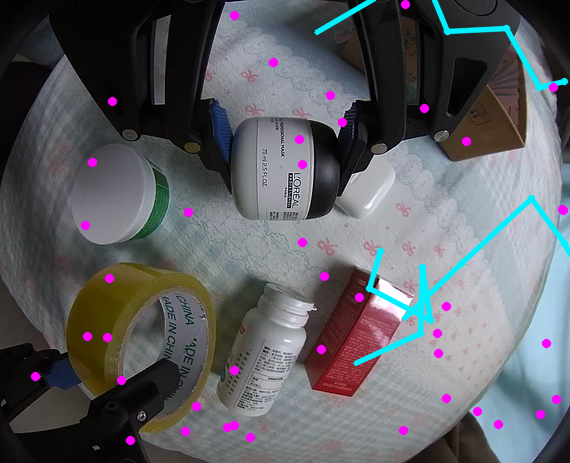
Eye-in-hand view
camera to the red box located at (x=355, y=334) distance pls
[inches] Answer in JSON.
{"answer_in": 5.6}
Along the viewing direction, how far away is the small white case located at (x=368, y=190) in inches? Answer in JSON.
{"answer_in": 6.1}
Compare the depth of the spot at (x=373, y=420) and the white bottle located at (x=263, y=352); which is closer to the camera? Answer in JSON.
{"answer": "white bottle located at (x=263, y=352)"}
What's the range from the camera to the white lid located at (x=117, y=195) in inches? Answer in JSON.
{"answer_in": 4.1}
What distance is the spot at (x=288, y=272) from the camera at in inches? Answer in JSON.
{"answer_in": 6.7}
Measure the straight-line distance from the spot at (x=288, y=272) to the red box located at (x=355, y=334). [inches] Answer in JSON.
{"answer_in": 2.8}
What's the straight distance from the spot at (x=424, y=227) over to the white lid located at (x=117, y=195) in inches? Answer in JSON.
{"answer_in": 9.7}
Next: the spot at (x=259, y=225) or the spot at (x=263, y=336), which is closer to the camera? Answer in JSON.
{"answer": "spot at (x=263, y=336)"}
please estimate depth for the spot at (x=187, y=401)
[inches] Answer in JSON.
{"answer_in": 4.4}
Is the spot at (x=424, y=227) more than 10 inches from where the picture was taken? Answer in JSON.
{"answer": false}
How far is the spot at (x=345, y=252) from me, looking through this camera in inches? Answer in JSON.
{"answer_in": 6.9}
